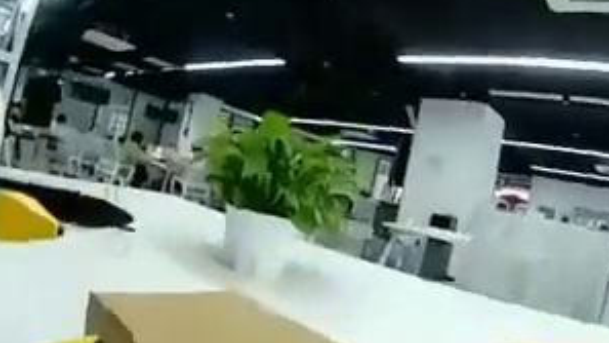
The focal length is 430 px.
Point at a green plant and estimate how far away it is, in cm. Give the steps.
Position in the image: (269, 169)
Edges: (206, 142), (353, 194)
Size in the image = sqrt((353 - 206)**2 + (194 - 142)**2) = 156 px
Actual size ~ 33.0 cm
Depth = focal length * actual size / size in the image = 430 * 33.0 / 156 = 91.0 cm
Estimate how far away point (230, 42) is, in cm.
492.3
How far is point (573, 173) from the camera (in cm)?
495.0
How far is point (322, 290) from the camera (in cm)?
82.8
